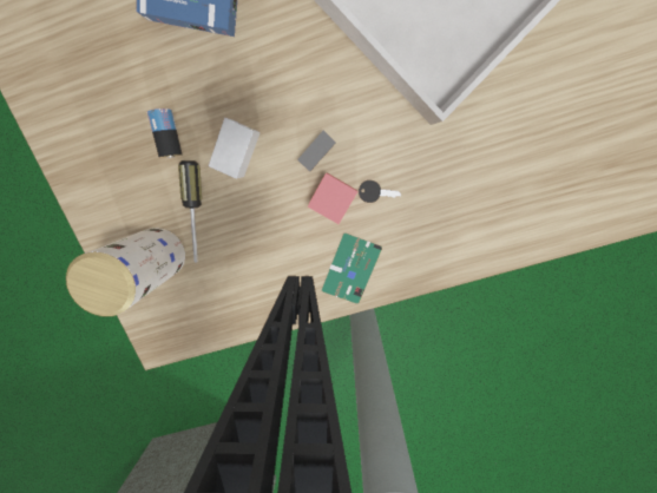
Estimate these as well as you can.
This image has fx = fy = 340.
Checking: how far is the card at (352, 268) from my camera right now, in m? 0.446 metres
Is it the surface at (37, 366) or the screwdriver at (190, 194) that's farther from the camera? the surface at (37, 366)
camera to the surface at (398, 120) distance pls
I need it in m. 0.399 metres
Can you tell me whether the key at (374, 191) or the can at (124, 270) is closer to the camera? the can
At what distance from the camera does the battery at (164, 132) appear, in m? 0.385 metres
